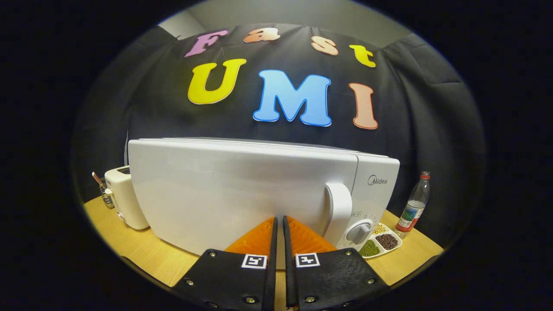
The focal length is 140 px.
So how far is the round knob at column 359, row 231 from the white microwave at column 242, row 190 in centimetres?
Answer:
15.3
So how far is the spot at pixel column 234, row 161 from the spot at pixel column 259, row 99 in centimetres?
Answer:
51.8
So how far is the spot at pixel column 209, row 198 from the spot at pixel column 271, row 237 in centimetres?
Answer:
7.9
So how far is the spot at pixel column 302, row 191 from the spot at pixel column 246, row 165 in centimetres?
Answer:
5.9
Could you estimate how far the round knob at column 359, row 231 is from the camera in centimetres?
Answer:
13.8
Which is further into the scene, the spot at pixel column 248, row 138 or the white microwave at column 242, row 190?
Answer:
spot at pixel column 248, row 138
